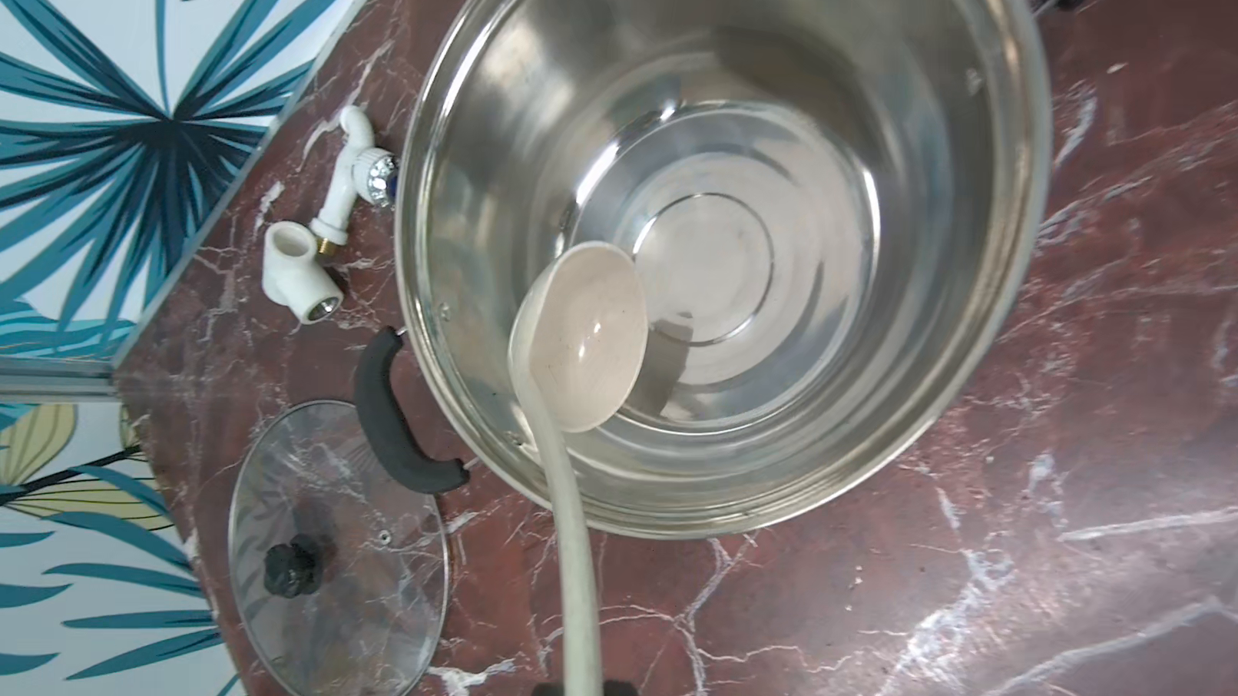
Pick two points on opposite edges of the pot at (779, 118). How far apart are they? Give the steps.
True size ≈ 25.4 cm
Opposite edges: (396, 244), (1031, 244)
Size in pixels = 1031 - 396 = 635 px
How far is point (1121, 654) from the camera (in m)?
0.246
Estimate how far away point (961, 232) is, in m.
0.193
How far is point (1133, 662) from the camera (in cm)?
24.5
